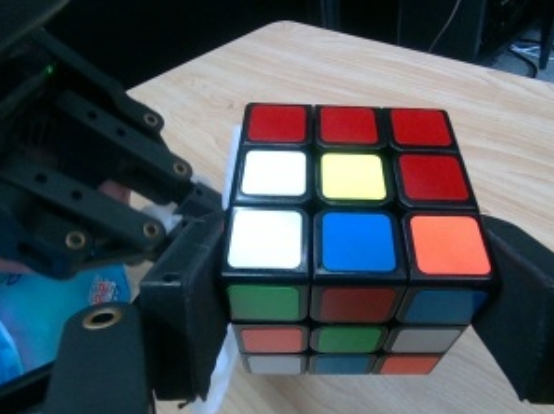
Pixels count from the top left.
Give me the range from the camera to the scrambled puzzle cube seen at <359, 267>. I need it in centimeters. Roughly 7.3 centimeters
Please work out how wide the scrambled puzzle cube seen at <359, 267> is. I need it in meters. Roughly 0.050 meters
